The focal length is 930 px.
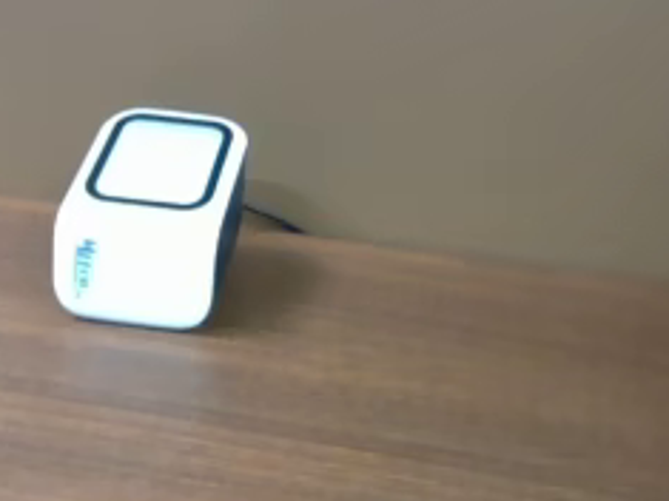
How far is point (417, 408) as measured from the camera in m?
0.46

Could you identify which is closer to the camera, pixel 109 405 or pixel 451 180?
pixel 109 405

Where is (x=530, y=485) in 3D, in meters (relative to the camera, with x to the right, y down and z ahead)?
(0.088, 0.105, 0.409)

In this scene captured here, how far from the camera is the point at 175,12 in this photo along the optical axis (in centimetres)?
59.9

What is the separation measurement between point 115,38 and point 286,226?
168mm

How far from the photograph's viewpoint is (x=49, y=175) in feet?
2.16

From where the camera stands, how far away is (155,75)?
618 mm

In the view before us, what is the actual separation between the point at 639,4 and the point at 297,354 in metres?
0.29

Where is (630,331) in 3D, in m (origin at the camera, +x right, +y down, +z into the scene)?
(0.179, 0.049, 0.551)

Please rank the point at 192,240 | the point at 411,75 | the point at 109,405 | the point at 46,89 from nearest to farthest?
1. the point at 109,405
2. the point at 192,240
3. the point at 411,75
4. the point at 46,89

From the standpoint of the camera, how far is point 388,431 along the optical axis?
0.44 m

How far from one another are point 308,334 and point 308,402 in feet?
0.23

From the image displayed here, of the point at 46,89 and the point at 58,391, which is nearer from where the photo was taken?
the point at 58,391

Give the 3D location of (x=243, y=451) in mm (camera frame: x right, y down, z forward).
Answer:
(-41, 91, 418)

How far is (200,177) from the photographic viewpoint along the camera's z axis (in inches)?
20.73

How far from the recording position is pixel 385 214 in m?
0.63

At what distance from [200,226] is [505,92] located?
0.715 feet

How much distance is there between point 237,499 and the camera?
1.269 ft

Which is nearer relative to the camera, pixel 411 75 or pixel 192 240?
pixel 192 240

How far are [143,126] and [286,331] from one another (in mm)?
153

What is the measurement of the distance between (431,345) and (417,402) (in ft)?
0.20

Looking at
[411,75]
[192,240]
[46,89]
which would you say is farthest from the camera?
[46,89]

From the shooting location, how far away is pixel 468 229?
62.7 centimetres
